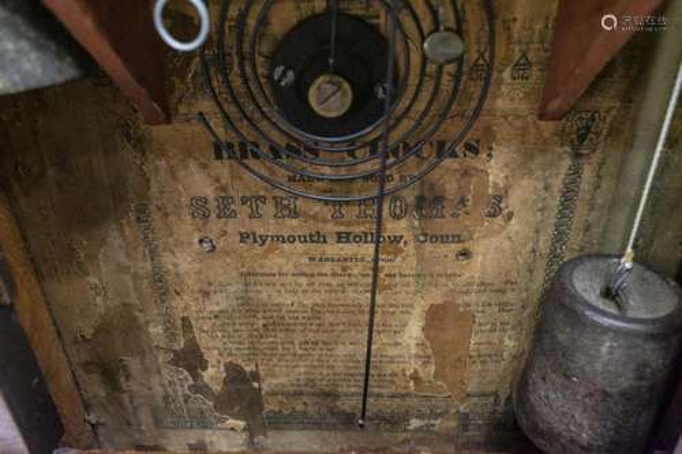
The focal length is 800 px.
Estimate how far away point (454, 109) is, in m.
0.419
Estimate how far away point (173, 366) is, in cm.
51.8
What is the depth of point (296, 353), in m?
0.510
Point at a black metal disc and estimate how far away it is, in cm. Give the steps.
Location: (328, 85)
Endpoints: (321, 138), (340, 12)
Size in pixels = sqrt((340 - 321)**2 + (138 - 12)**2) = 127 px
Real size ~ 6.3 cm
Depth = focal length * real size / size in pixels = 800 * 6.3 / 127 = 39.7 cm
